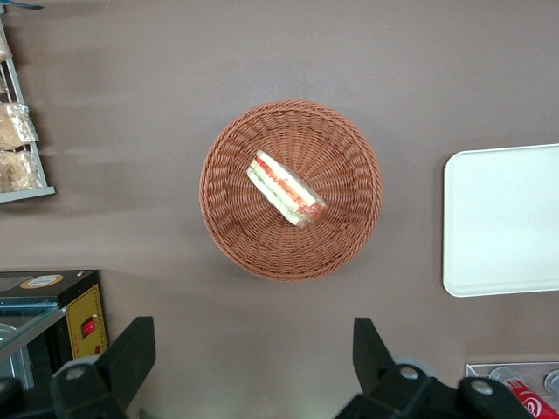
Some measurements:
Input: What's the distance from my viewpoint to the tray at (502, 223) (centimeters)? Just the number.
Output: 60.0
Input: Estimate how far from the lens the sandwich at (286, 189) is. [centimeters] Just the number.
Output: 49.1
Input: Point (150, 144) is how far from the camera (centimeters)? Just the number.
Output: 58.4
